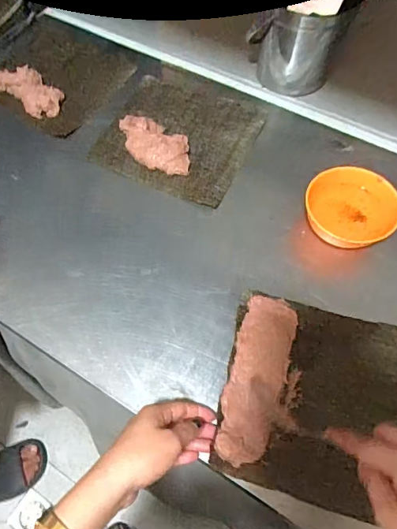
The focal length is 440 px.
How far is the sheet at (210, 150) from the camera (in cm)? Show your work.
Edge pixels: (119, 114), (242, 164)
Actual size ~ 18.6 cm
Size in pixels = sqrt((242 - 119)**2 + (164 - 114)**2) = 133 px
Distance from the camera = focal length * actual size / size in pixels = 440 * 18.6 / 133 = 61.5 cm
